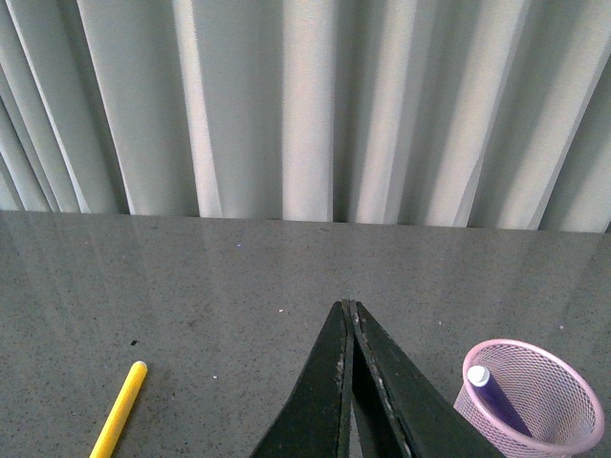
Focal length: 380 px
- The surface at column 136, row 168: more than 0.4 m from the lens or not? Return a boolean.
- True
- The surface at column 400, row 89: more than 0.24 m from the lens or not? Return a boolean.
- True
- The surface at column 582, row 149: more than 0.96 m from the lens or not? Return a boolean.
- False
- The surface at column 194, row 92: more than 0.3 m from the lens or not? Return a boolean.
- True
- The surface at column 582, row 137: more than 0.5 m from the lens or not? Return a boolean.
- True
